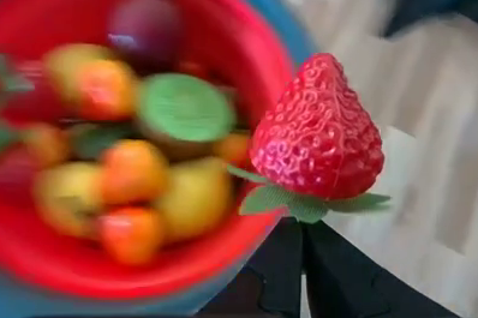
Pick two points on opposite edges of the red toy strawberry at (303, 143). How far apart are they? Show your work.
Actual size ≈ 3.7 cm
Opposite edges: (291, 82), (319, 218)
Size in pixels = √((319 - 291)² + (218 - 82)²) = 139 px
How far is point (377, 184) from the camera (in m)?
0.437
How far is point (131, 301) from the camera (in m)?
0.166
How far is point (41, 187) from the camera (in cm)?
19.3
